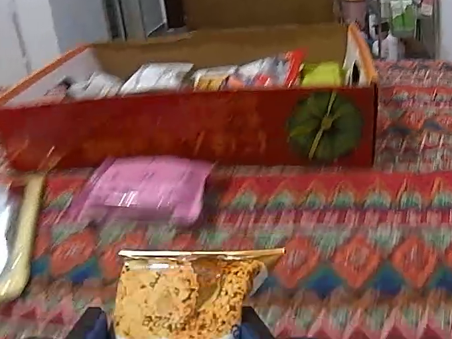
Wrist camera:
For the log: distance between the pink packet at pixel (141, 189) and the red cardboard box at pixel (277, 123)?
Answer:
0.111 m
How long does the pink packet at pixel (141, 189) measure from end to end?
Answer:
0.089 m
